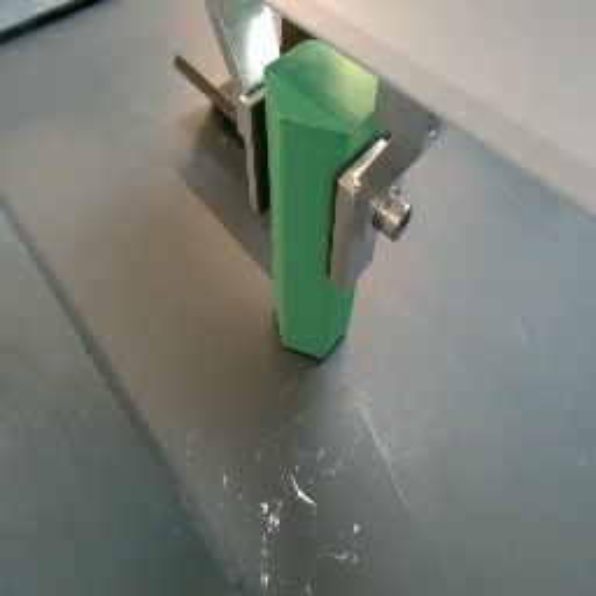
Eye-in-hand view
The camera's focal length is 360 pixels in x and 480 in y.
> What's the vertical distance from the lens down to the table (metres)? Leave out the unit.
0.169
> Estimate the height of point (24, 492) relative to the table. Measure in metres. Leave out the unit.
0.043
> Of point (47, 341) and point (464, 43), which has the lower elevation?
point (47, 341)
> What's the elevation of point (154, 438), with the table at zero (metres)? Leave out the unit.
0.000
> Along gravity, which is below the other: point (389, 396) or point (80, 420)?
point (389, 396)
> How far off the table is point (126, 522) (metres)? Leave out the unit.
0.027
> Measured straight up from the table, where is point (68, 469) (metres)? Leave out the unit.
0.033
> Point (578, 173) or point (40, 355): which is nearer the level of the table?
point (40, 355)
